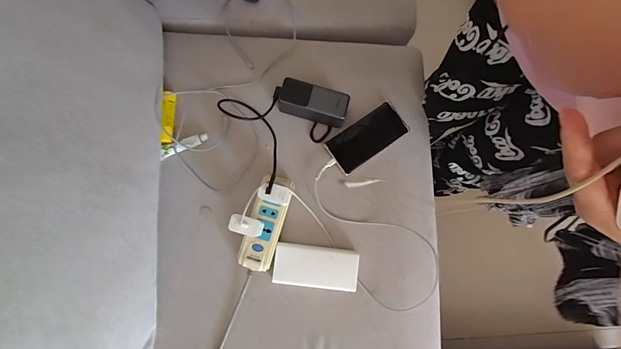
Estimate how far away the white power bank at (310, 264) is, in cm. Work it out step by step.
Edges: (273, 262), (358, 272)
True span ≈ 15.6 cm
Apparent span = √((358 - 273)² + (272 - 262)²) = 86 px
Focal length ≈ 320 px
Distance = focal length × true span / apparent span = 320 × 15.6 / 86 = 58.0 cm
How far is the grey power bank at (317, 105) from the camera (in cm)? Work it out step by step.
Edges: (277, 92), (346, 112)
True span ≈ 13.9 cm
Apparent span = √((346 - 277)² + (112 - 92)²) = 72 px
Distance = focal length × true span / apparent span = 320 × 13.9 / 72 = 61.8 cm
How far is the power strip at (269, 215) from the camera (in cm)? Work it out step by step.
Edges: (279, 176), (250, 270)
True span ≈ 17.8 cm
Apparent span = √((279 - 250)² + (270 - 176)²) = 98 px
Distance = focal length × true span / apparent span = 320 × 17.8 / 98 = 58.1 cm
